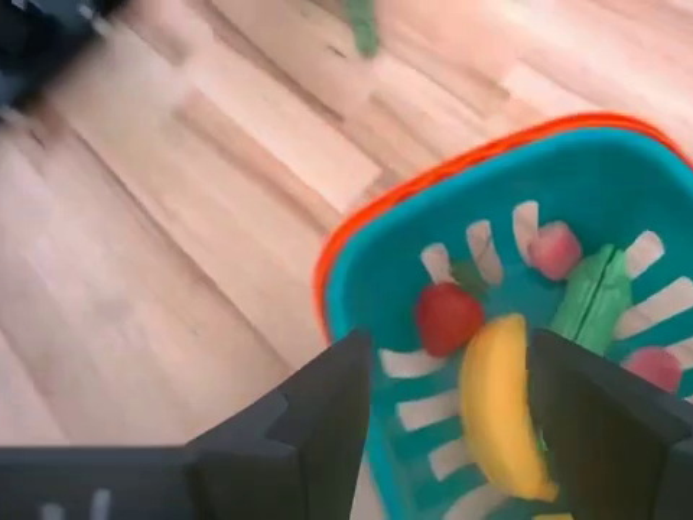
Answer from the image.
Input: What left-right shift would put the TCP in line with the basket at [591, 171]?
a) 7.1 cm to the left
b) 7.1 cm to the right
Output: b
Input: how far is the green pod at [596, 296] in front of gripper along the direction its pointing
a) 12.4 cm
b) 19.0 cm
Output: a
Input: Lateral offset, tool tip to the banana at [500, 435]?
a) 3.2 cm to the right
b) 3.2 cm to the left
Output: a
